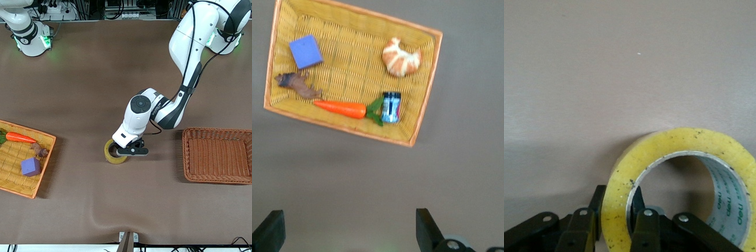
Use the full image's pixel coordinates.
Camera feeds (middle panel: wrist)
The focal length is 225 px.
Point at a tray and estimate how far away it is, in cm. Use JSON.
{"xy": [416, 107], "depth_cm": 57.8}
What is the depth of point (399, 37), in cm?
56.0
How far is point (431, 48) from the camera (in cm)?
54.5
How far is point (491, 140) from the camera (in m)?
0.633
